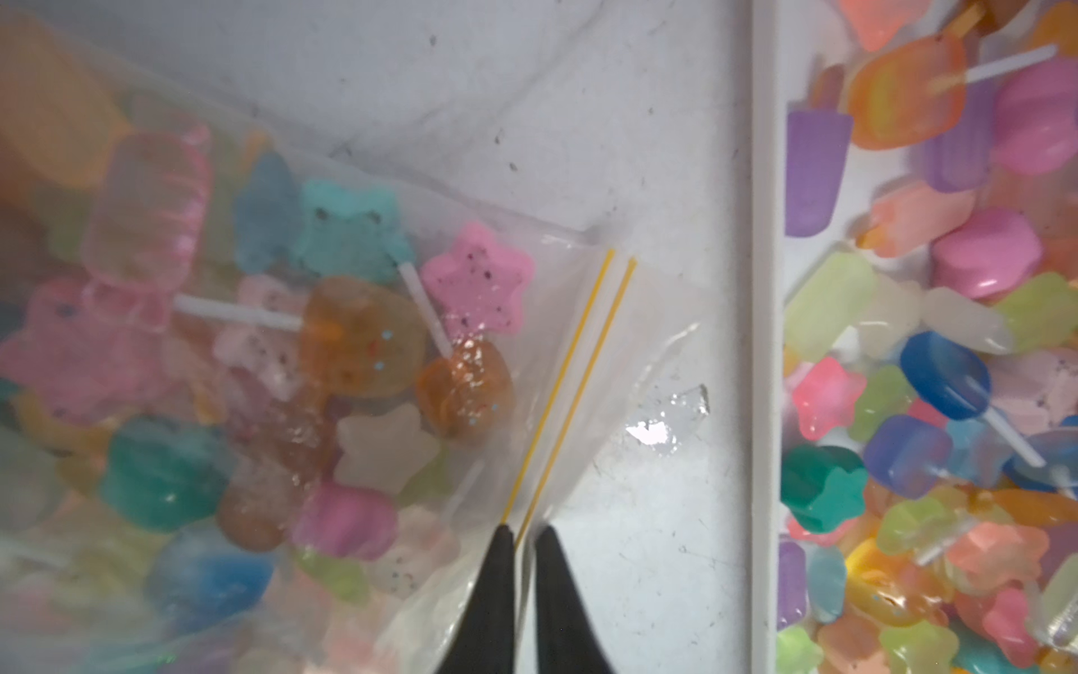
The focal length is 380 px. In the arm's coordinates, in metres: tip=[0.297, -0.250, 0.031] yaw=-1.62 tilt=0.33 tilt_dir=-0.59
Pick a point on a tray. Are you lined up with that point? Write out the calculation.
Tray: pixel (764, 350)
Where the gripper would land: (525, 519)
Gap right in the image ≈ 0.063 m
Gap up in the image ≈ 0.045 m
Image right, in the arm's axes = (cos(yaw), sin(yaw)) = (cos(-1.62), sin(-1.62)) = (-0.049, -0.999)
Image up, in the arm's axes = (-sin(yaw), cos(yaw)) = (0.999, -0.049)
Move = gap right × image right + gap up × image up = 0.063 × (-0.049, -0.999) + 0.045 × (0.999, -0.049) = (0.042, -0.065) m
Target = tip + move = (0.297, -0.250) + (0.042, -0.065) = (0.339, -0.315) m
Length of the move = √(0.042² + (-0.065)²) = 0.077 m
Lined up (within 0.02 m)? 0.077 ≥ 0.02, so no
